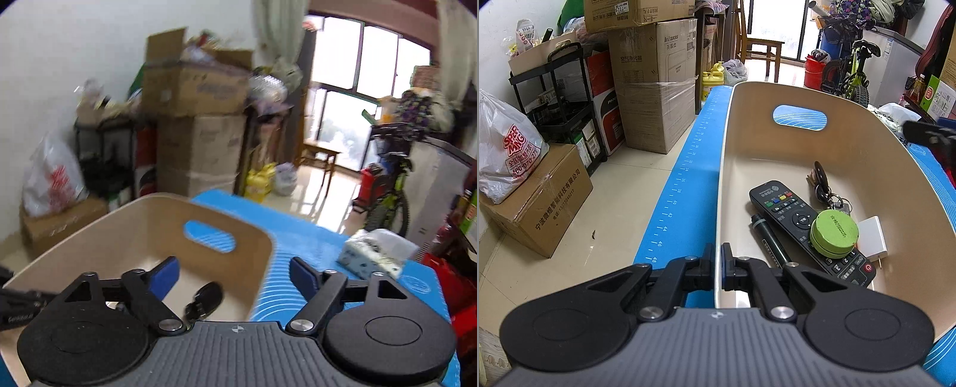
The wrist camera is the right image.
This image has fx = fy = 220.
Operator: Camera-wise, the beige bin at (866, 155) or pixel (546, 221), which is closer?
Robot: The beige bin at (866, 155), by the look of it.
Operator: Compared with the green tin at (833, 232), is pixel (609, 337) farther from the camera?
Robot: No.
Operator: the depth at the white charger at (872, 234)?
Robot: Around 20.7 cm.
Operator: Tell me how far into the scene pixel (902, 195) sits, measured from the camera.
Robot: About 18.3 cm.
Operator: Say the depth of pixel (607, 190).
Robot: Pixel (607, 190) sits about 90.2 cm away.
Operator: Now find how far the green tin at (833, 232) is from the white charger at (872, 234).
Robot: 7.1 cm or so.
